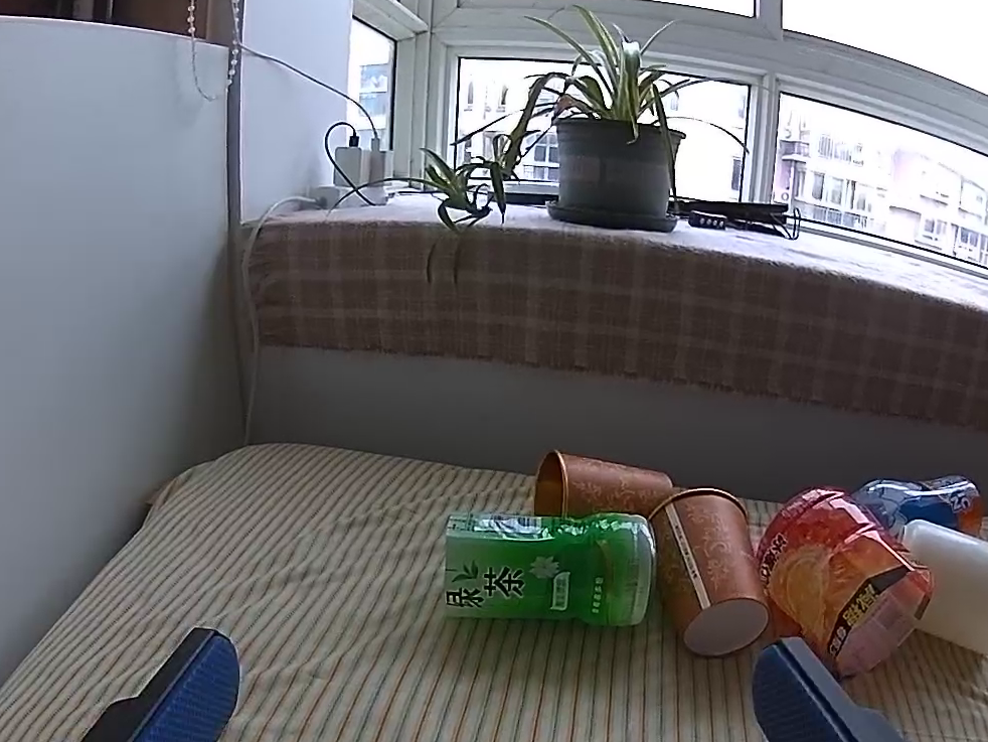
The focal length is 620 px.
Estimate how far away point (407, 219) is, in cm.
56.2
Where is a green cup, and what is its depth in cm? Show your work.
Location: (547, 571)
Edge pixels: (444, 569), (655, 569)
Apparent size = 655 - 444 = 211 px
Real size: about 11.5 cm
Distance from the camera = focal length * real size / apparent size = 620 * 11.5 / 211 = 33.8 cm
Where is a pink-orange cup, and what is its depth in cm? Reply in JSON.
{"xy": [850, 577], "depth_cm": 29.5}
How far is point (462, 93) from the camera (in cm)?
115.0
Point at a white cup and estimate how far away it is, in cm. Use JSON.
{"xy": [967, 571], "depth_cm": 30.4}
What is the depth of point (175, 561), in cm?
38.8
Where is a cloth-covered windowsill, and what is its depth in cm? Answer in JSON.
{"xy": [648, 298], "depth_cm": 54.6}
